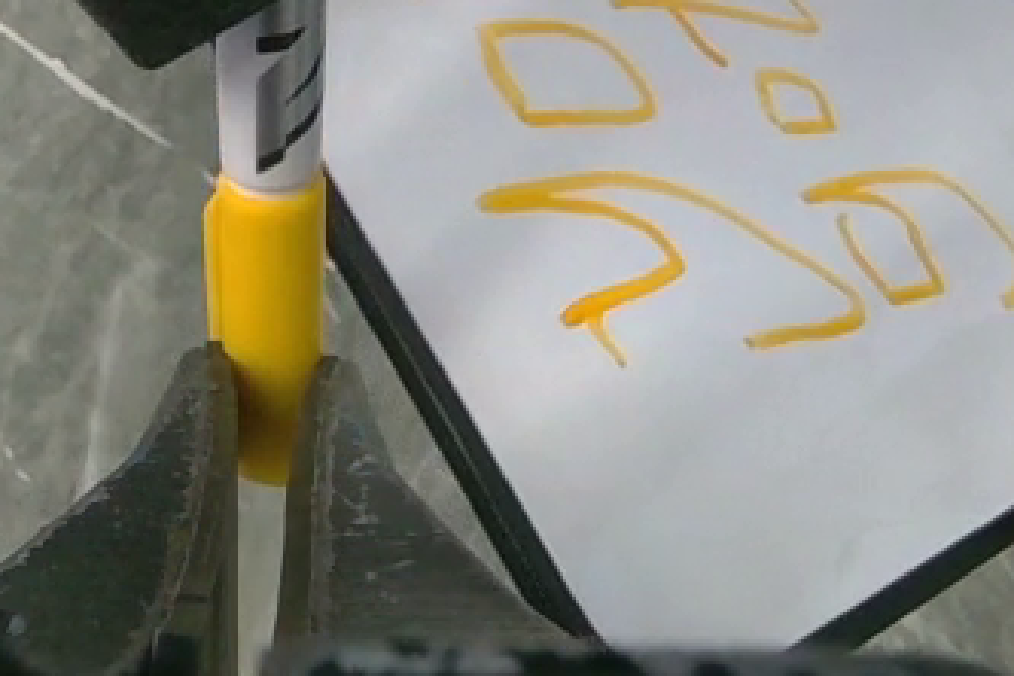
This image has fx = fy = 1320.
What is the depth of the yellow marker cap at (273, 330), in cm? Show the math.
Real span ≈ 1.2 cm
Edges: (211, 330), (321, 330)
Apparent span = 321 − 211 = 110 px
Depth = focal length × real span / apparent span = 1320 × 1.2 / 110 = 14.4 cm
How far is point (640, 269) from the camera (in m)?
0.253
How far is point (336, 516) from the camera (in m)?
0.097
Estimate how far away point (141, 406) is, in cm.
40.7
